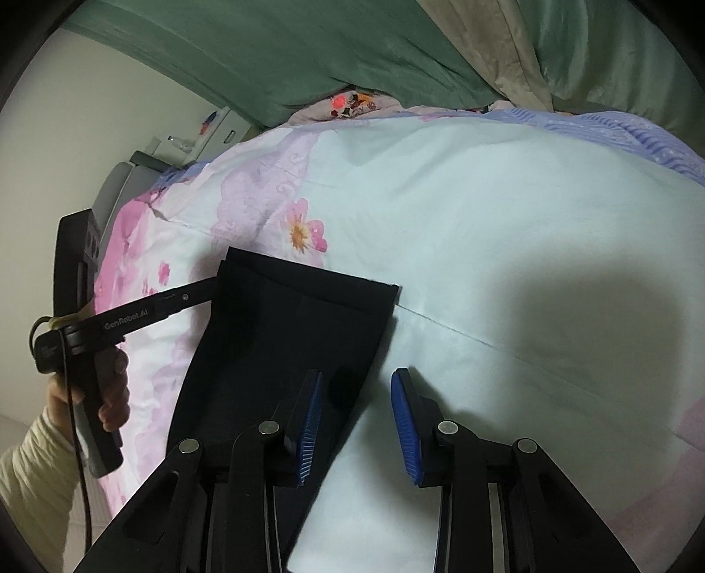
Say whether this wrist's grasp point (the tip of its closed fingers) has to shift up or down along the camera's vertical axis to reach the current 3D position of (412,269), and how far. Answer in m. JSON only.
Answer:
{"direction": "up", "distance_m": 0.052}

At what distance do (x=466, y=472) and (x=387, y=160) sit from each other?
0.502 ft

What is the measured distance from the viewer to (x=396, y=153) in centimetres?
13.9

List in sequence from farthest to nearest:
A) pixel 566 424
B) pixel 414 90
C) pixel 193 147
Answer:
1. pixel 193 147
2. pixel 414 90
3. pixel 566 424

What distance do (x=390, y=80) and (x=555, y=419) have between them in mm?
1092

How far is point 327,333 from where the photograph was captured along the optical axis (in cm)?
14.7

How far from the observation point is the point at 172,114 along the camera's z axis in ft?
3.768

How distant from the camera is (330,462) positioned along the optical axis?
120mm

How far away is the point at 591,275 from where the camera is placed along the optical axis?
0.071m

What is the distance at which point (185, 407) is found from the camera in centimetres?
20.6

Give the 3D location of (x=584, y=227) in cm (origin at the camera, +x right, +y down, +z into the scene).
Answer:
(8.6, -2.9, 7.4)

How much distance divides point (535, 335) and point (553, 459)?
0.154ft

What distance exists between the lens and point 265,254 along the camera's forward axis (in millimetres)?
213

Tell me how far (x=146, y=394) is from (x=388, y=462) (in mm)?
348

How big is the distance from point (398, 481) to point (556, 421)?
0.227 feet

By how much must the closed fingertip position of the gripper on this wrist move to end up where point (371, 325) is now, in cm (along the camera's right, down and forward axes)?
(0.5, -2.6, 0.4)

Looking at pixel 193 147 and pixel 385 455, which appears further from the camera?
pixel 193 147

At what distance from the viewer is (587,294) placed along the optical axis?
0.234 ft

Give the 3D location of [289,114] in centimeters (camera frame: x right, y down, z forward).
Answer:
(-34.9, -96.0, 111.1)

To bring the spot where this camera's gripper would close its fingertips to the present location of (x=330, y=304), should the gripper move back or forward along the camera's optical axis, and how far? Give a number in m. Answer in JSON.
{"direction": "forward", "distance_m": 0.022}

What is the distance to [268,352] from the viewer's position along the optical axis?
0.170 meters

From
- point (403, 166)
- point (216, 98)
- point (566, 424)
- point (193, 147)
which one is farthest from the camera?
point (193, 147)

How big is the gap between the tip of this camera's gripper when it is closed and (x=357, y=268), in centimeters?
5.8

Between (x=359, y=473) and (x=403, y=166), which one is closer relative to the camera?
(x=359, y=473)

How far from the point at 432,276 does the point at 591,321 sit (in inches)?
2.79

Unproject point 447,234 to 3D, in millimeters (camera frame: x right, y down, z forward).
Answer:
(40, -31, 115)

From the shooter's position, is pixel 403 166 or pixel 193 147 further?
pixel 193 147
